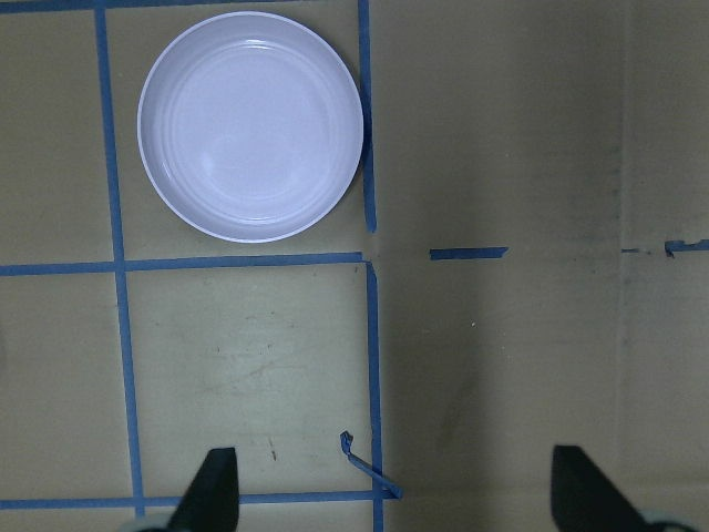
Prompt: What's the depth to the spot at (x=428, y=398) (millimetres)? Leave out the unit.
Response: 504

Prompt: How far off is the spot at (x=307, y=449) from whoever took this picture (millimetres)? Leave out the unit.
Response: 511

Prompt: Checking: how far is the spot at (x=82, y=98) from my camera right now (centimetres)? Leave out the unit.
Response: 47.3

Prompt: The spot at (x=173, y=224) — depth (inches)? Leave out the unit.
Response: 19.1

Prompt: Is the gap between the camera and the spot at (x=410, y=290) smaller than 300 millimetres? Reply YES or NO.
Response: NO.

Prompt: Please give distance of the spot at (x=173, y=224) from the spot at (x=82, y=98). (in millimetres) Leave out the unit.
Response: 141

